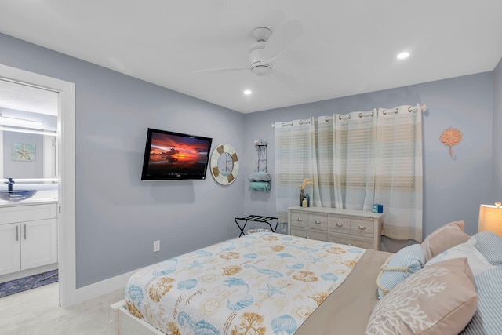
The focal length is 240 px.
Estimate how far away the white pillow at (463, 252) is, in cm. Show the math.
Edges: (424, 266), (476, 239)
Physical size ≈ 31.3 cm
Size in pixels = sqrt((476 - 424)^2 + (266 - 239)^2) = 59 px
Depth = focal length * physical size / size in pixels = 240 * 31.3 / 59 = 127.3 cm
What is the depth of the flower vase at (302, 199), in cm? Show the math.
Edges: (302, 189), (302, 206)
Physical size ≈ 26.6 cm
Size in pixels = 206 - 189 = 17 px
Depth = focal length * physical size / size in pixels = 240 * 26.6 / 17 = 375.5 cm
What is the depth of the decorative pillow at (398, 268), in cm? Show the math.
Edges: (376, 284), (423, 249)
Physical size ≈ 32.4 cm
Size in pixels = sqrt((423 - 376)^2 + (284 - 249)^2) = 59 px
Depth = focal length * physical size / size in pixels = 240 * 32.4 / 59 = 131.8 cm
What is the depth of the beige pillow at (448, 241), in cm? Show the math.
Edges: (422, 247), (464, 226)
Physical size ≈ 31.8 cm
Size in pixels = sqrt((464 - 422)^2 + (247 - 226)^2) = 47 px
Depth = focal length * physical size / size in pixels = 240 * 31.8 / 47 = 162.4 cm
